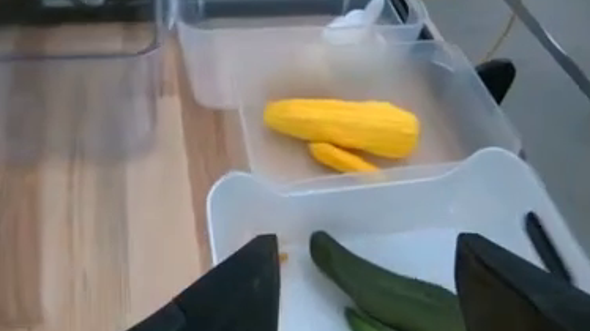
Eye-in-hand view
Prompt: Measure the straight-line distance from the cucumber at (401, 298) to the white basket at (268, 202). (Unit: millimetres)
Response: 96mm

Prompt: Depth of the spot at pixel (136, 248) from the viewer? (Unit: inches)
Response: 13.4in

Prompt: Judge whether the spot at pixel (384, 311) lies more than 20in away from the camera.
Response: nope

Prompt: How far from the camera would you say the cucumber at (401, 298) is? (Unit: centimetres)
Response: 29.5cm

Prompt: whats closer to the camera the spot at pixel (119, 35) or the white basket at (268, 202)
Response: the white basket at (268, 202)

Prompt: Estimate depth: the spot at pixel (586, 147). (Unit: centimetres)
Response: 174.3cm

